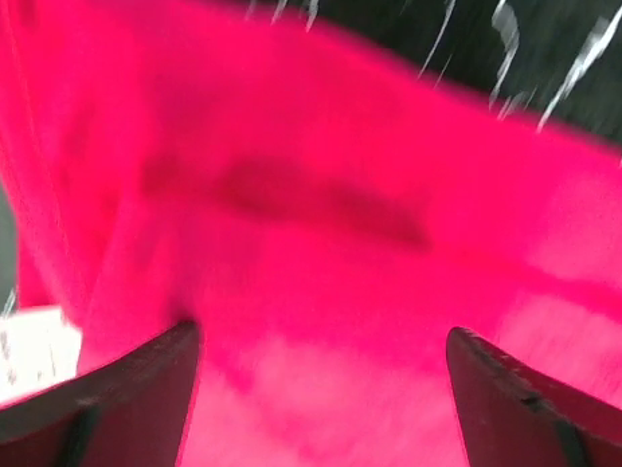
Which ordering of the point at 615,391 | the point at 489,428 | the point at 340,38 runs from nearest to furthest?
the point at 489,428 < the point at 340,38 < the point at 615,391

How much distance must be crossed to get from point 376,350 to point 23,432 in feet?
0.36

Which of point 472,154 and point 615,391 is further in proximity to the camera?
point 615,391

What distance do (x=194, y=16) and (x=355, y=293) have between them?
8.3cm

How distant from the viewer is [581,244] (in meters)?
0.15

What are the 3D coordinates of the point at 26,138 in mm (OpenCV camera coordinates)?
(-71, -23, 133)

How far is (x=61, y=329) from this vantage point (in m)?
0.15

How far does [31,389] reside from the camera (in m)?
0.16

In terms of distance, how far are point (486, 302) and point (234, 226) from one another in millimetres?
76

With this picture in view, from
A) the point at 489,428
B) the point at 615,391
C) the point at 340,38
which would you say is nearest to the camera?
the point at 489,428

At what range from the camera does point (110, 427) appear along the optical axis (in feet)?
0.29

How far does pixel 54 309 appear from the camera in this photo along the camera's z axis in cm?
15.4

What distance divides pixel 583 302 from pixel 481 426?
0.209ft

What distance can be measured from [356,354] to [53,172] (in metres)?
0.10

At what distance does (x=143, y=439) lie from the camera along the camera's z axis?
0.336 feet

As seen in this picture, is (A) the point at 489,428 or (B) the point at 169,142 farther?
(B) the point at 169,142

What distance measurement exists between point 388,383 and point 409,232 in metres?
0.05

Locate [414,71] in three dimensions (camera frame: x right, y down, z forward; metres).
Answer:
(0.026, -0.041, 0.134)

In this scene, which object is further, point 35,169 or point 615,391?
point 615,391

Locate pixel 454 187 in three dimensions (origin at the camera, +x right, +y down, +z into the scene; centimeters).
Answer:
(3.9, -1.2, 14.2)

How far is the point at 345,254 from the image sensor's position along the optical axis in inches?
5.86

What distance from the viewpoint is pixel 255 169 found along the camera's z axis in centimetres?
13.8

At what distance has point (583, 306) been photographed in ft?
0.51
